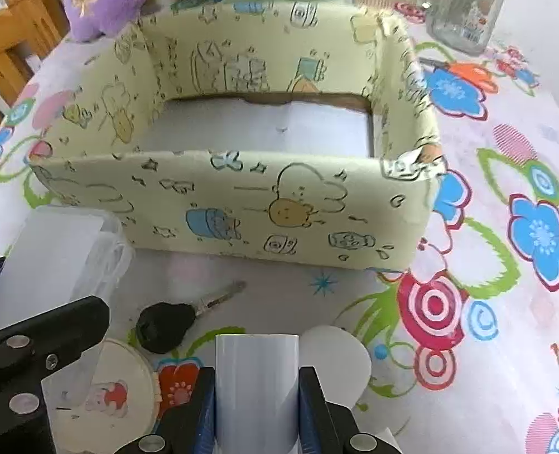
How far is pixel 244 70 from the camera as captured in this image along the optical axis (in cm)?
24.8

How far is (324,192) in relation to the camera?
0.138 metres

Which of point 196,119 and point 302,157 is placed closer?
point 302,157

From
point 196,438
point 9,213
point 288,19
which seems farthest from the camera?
point 9,213

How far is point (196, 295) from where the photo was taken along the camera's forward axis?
0.207 meters

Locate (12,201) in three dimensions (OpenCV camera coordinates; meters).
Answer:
(-0.254, -0.038, 0.259)

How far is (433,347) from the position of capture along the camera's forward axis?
0.610ft

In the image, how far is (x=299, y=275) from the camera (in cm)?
21.1

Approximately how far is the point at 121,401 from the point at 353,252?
0.518 ft

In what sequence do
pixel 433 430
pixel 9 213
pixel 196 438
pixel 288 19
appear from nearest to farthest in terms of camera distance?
pixel 196 438 → pixel 433 430 → pixel 288 19 → pixel 9 213

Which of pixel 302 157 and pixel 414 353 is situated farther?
pixel 414 353

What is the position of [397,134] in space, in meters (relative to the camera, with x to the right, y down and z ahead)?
(0.064, -0.052, 0.177)

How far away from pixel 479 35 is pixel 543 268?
285 mm

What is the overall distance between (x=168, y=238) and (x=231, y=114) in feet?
0.433

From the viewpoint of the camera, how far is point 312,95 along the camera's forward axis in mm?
279

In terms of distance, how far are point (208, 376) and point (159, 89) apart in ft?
0.792

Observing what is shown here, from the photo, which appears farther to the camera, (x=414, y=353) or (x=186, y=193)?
(x=414, y=353)

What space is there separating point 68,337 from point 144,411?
0.100 metres

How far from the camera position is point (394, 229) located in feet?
0.507

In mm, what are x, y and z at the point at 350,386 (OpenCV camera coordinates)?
(38, 82, 163)

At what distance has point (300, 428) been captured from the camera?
0.092 meters

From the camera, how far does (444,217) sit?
0.231m

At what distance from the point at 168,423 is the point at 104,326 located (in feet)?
0.172
